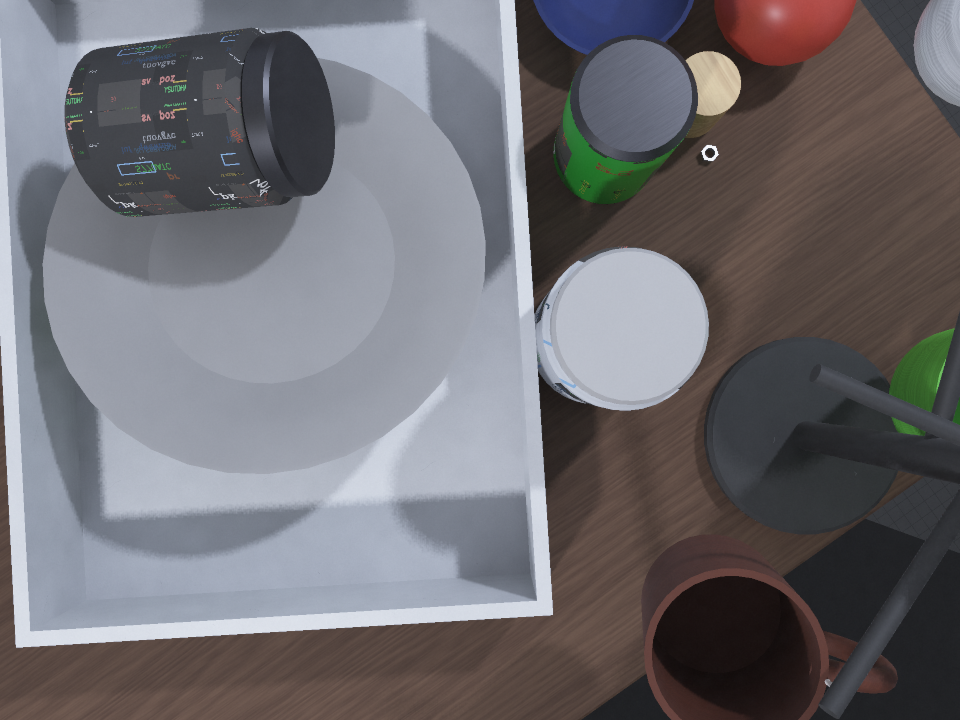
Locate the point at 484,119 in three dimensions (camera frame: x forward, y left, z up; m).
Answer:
(0.587, -0.003, 0.154)

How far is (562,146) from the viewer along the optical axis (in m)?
0.53

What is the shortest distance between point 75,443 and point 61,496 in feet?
0.12

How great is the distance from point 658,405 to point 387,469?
178mm

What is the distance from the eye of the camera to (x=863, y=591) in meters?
1.18

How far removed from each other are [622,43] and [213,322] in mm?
272

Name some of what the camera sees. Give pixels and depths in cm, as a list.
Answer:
- mug (737, 637): 44.9 cm
- can (623, 117): 46.6 cm

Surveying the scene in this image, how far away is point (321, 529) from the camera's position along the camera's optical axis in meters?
0.58

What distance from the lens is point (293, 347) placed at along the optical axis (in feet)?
1.71

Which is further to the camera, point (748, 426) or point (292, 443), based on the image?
point (748, 426)

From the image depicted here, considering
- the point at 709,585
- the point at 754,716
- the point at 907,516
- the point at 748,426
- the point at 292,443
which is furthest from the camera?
the point at 907,516

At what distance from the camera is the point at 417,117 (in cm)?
53.5

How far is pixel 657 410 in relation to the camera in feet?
1.92

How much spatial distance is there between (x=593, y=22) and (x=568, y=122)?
0.14 metres

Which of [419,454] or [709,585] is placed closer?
[709,585]

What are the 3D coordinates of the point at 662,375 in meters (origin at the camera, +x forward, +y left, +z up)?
(0.436, -0.087, -0.007)

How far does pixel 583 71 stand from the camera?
1.534 feet

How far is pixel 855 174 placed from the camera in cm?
58.8
